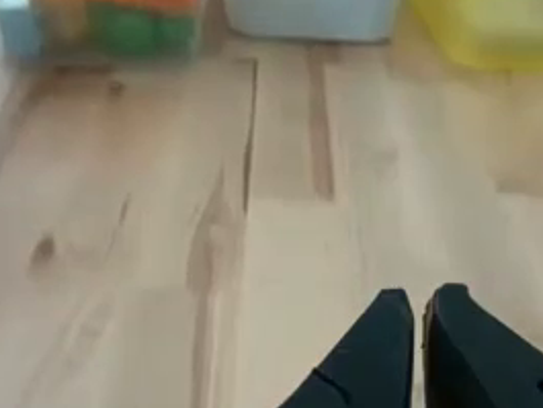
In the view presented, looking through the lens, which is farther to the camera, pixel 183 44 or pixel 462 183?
pixel 183 44

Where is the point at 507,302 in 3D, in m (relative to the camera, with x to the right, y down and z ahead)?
(0.102, 0.043, 0.278)

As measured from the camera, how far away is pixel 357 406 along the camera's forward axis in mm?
66

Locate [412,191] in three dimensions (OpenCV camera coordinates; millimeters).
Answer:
(74, -6, 340)

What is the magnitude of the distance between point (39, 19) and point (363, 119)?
205 mm

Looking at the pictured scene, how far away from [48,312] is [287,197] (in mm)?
122

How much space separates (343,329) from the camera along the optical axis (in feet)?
0.87

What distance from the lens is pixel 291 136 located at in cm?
37.7

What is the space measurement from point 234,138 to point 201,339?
143mm

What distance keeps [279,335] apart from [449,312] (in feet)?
0.57

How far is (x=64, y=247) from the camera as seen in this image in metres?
0.30

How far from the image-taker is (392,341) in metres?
0.08

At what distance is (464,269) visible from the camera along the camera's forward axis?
0.29m

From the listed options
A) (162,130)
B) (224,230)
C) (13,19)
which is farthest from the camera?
(13,19)

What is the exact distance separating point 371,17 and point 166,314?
287 millimetres

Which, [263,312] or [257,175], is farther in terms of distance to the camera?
[257,175]

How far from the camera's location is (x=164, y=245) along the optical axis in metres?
0.30

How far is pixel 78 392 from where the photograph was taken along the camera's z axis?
0.785 ft

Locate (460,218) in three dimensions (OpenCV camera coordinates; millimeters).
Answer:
(95, 7, 324)

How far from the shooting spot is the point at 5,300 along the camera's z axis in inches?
10.74

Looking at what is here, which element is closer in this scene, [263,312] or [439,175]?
[263,312]

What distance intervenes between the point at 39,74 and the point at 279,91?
14.4 centimetres

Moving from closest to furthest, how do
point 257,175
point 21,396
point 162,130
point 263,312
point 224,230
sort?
1. point 21,396
2. point 263,312
3. point 224,230
4. point 257,175
5. point 162,130
